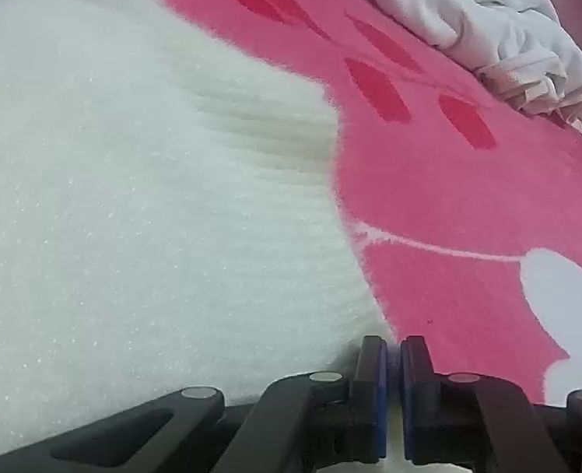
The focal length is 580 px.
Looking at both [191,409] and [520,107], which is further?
[520,107]

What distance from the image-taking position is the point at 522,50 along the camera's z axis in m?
0.43

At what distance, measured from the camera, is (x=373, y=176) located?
0.842 feet

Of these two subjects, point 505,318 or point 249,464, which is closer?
point 249,464

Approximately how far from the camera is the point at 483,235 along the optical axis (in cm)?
29.1

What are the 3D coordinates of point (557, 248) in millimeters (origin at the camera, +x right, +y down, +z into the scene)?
(164, 8, 334)

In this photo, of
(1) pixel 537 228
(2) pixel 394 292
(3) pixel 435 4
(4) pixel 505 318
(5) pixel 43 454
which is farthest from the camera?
(3) pixel 435 4

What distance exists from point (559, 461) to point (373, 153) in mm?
215

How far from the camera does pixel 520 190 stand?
35.2 centimetres

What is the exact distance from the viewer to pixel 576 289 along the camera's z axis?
0.32 metres

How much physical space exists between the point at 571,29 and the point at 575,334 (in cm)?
46.6

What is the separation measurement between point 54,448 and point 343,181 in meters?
0.18

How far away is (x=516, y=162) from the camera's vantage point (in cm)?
37.6

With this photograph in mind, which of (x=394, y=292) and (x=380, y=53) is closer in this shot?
(x=394, y=292)

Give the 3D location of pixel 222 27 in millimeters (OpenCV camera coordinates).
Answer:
(-33, -93, 251)

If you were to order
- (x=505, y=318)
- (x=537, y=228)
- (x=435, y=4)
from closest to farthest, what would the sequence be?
(x=505, y=318) → (x=537, y=228) → (x=435, y=4)

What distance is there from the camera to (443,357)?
0.685 feet

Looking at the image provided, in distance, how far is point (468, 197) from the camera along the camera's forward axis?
0.31m

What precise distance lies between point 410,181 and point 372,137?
2.9 cm

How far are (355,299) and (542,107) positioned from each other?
14.49 inches

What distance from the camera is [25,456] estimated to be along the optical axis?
0.222 ft

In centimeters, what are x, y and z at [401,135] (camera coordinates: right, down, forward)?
(5.8, -5.3, 30.0)

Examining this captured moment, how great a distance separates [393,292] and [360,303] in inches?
2.06
